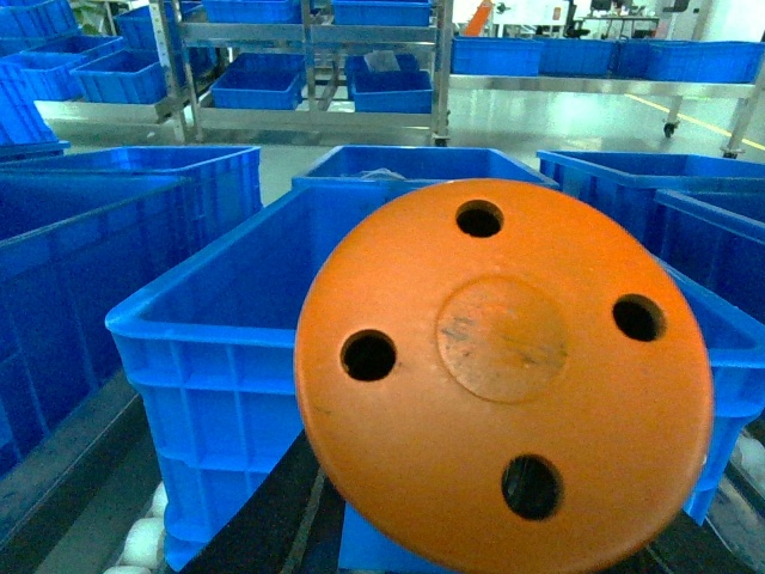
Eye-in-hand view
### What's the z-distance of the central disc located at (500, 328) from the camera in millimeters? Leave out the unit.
76

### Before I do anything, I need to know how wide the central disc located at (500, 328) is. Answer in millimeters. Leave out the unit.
20

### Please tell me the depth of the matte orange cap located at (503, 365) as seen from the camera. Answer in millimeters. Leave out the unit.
74

